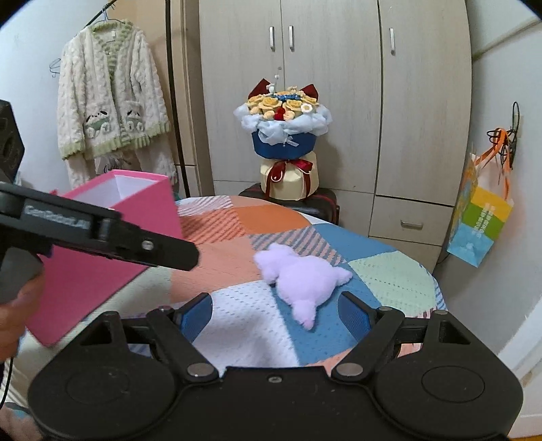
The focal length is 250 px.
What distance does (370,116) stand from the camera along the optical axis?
2.551 ft

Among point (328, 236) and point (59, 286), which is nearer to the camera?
point (59, 286)

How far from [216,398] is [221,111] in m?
1.07

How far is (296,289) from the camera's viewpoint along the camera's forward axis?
0.843 ft

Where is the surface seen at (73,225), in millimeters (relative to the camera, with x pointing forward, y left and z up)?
(85, 88, 6)

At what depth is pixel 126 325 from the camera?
0.08 metres

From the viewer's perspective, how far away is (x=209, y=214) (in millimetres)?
475

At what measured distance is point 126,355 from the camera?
56 millimetres

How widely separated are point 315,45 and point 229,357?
3.112ft

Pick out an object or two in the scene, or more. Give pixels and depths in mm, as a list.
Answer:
- pink box [84, 281]: 247 mm
- colourful gift bag [480, 221]: 431 mm
- flower bouquet [284, 126]: 634 mm
- lilac plush toy [301, 277]: 267 mm
- patchwork tablecloth [244, 325]: 253 mm
- knitted cardigan [108, 101]: 790 mm

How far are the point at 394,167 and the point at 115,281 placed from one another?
0.93m

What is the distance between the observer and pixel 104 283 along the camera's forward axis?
0.905 ft

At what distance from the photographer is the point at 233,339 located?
238 mm

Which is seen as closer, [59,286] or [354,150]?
[59,286]

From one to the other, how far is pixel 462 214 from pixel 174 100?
94.2 centimetres

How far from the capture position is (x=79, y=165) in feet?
2.70

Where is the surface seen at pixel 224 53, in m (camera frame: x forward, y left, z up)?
(0.790, 0.198, 0.742)

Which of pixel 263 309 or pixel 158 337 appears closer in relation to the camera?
pixel 158 337
